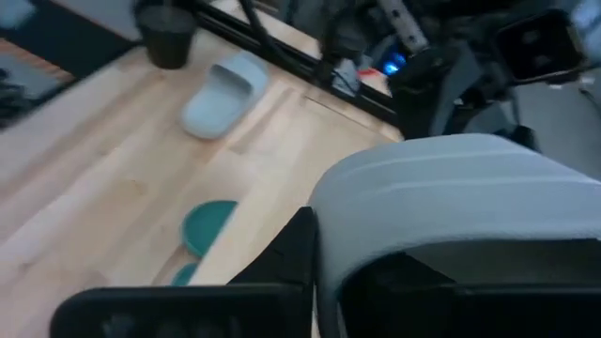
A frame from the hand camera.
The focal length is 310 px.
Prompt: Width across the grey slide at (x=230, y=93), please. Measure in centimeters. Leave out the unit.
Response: 9.9

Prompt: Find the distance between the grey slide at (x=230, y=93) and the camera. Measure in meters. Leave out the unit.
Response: 0.603

